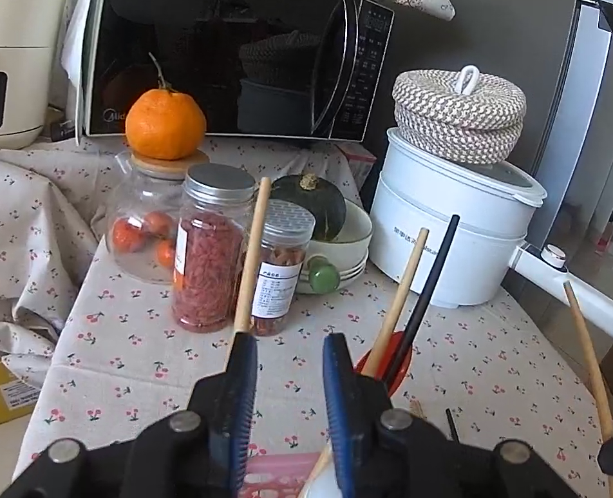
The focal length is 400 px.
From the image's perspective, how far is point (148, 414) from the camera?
262 mm

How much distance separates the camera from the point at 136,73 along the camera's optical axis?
1.319ft

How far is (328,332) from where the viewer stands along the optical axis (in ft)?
1.327

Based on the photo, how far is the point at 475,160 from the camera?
0.412 meters

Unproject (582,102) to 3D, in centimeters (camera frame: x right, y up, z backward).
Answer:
(44.6, 23.2, -49.0)

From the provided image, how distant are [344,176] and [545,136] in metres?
0.376

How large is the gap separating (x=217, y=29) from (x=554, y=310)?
1.174 m

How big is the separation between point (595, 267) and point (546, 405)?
194.5cm

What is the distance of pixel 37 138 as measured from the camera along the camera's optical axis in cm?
45.5

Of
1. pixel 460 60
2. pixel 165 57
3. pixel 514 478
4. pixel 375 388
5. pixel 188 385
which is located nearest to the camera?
pixel 514 478

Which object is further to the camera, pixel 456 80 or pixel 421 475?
pixel 456 80

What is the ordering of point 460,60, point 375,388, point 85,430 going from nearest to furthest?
1. point 375,388
2. point 85,430
3. point 460,60

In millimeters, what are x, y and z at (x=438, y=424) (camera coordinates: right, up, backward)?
(121, -159, -321)

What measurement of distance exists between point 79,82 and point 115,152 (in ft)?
0.358

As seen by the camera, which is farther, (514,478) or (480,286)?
(480,286)

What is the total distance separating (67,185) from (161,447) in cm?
47.9

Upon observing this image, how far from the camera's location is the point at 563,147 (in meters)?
0.533

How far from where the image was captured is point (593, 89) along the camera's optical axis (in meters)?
0.469

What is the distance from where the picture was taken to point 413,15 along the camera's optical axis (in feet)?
2.334

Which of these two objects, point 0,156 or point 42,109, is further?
point 42,109

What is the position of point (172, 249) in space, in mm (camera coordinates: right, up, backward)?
(-143, 0, -407)

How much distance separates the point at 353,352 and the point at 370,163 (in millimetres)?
515

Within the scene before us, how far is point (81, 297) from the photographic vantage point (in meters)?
0.347
